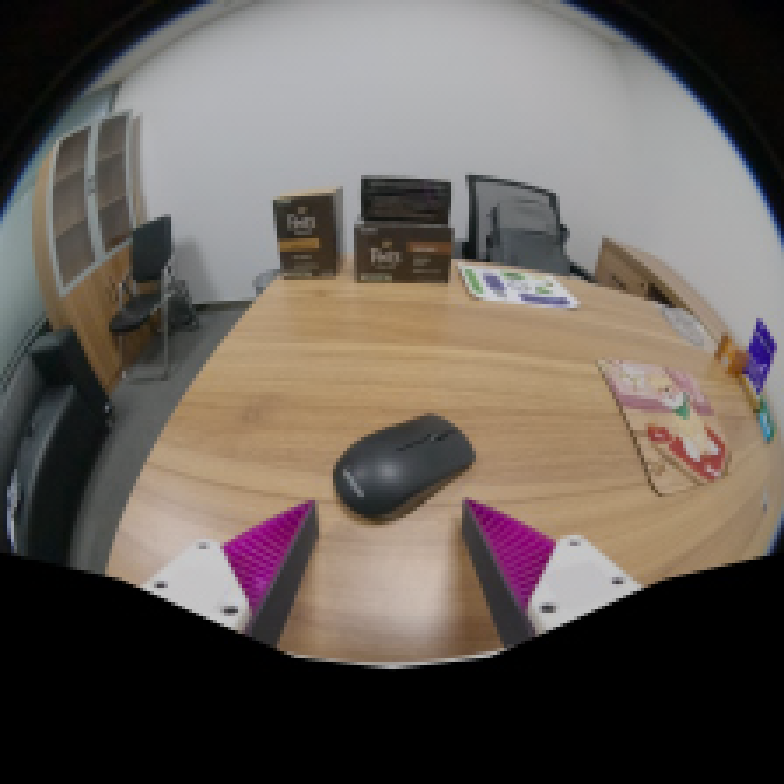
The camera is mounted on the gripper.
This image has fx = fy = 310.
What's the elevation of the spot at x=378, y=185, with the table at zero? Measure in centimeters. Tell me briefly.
Its height is 15.5 cm.
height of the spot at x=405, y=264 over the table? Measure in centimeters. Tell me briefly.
Its height is 3.2 cm.
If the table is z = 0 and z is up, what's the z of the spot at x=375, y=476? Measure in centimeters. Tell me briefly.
Its height is 2.9 cm.
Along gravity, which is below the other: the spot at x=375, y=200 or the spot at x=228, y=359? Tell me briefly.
It's the spot at x=228, y=359.
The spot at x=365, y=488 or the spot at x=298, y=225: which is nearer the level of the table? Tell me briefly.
The spot at x=365, y=488 is lower.
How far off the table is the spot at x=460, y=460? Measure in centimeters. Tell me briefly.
Its height is 1.5 cm.
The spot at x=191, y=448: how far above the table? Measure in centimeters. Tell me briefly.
Its height is 0.0 cm.
